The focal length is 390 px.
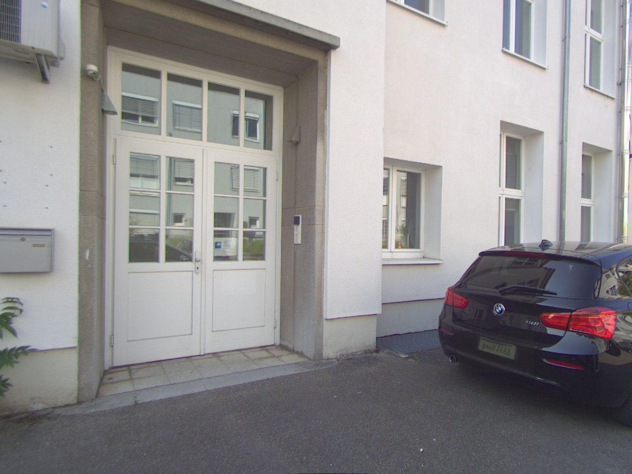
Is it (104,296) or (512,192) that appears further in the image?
(512,192)

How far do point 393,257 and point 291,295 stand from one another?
2068mm

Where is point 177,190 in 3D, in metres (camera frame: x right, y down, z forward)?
(-1.55, -0.50, 4.44)

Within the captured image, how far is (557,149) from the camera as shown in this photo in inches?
305

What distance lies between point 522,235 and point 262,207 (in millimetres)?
5636

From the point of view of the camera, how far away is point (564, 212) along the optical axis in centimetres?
790

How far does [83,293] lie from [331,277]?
241cm

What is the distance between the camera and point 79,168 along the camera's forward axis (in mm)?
3303

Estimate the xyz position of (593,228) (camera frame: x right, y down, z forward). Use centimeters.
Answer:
(667, -20, 908)

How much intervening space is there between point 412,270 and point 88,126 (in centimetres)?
443

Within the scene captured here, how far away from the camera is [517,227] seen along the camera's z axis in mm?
7700

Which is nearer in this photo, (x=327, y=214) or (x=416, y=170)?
(x=327, y=214)

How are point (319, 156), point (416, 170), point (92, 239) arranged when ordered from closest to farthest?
point (92, 239)
point (319, 156)
point (416, 170)

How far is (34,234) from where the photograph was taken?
3025 mm

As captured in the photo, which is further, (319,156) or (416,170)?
(416,170)

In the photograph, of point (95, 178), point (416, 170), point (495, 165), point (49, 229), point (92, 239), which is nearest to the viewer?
point (49, 229)

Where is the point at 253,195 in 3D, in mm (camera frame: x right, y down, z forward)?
(-775, -489, 4865)

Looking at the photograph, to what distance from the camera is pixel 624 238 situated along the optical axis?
9.28 metres

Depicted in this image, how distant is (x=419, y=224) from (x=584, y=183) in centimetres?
574

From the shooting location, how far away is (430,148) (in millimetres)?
5999

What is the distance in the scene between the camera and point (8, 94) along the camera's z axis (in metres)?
3.01

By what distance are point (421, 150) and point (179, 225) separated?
364 centimetres

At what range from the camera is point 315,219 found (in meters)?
4.43
